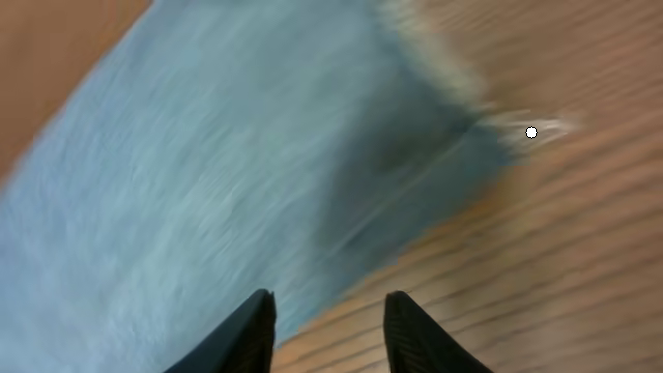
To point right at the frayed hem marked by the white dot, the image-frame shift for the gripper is up.
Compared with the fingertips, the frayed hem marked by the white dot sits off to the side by 8.5 cm to the right.
